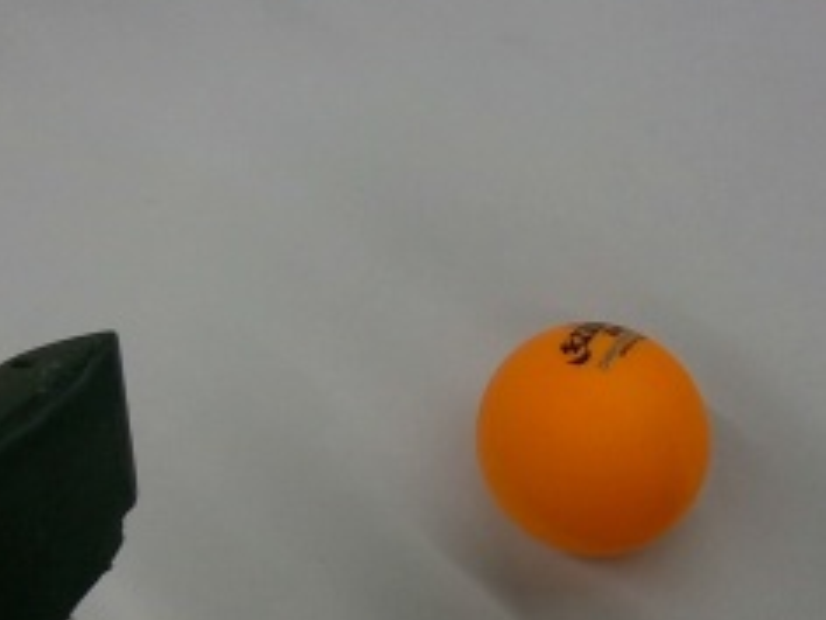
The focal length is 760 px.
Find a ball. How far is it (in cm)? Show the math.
Location: (593, 436)
Edges: (593, 324), (593, 558)
Size in the image = 558 − 324 = 234 px
True size ≈ 3.9 cm
Distance = focal length × true size ÷ size in the image = 760 × 3.9 ÷ 234 = 12.7 cm
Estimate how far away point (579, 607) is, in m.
0.139
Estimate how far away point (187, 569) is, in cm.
14.3
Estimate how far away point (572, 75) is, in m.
0.205
